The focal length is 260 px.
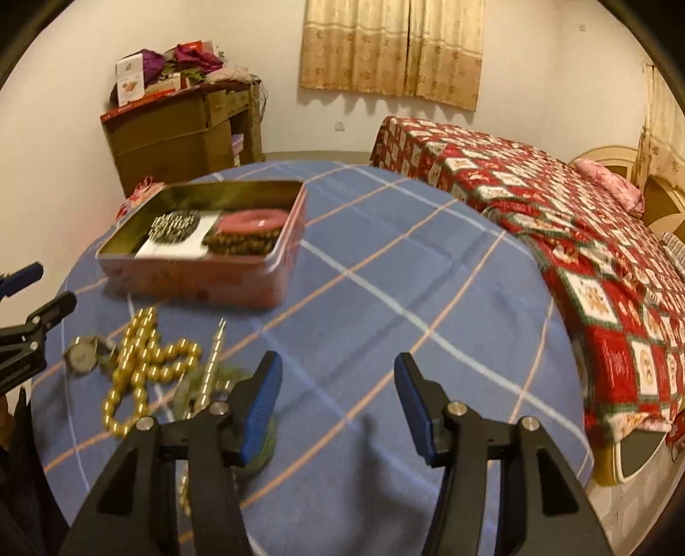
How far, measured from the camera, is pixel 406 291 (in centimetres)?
22.3

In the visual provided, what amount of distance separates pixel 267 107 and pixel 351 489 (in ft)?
7.900

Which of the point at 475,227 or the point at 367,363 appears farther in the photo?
the point at 475,227

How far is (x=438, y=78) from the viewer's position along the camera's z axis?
4.905ft

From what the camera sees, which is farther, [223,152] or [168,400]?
[223,152]

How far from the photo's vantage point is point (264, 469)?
121 mm

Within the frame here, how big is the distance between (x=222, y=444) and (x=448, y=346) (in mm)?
168

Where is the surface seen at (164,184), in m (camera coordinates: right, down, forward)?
(-0.844, -0.532, 1.025)

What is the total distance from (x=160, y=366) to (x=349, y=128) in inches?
92.20

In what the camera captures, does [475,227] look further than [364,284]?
Yes

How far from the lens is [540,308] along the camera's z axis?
0.647 ft

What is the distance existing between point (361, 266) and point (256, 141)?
205.4cm

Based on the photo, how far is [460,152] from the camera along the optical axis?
0.631 meters

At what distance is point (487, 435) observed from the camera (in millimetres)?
64

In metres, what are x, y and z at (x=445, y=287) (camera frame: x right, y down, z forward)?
(0.102, -0.004, 0.226)

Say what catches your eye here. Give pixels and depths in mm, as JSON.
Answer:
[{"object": "bed", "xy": [556, 239], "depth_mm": 308}]

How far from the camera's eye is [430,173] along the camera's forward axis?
72.0 cm

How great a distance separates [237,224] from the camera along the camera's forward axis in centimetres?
23.8
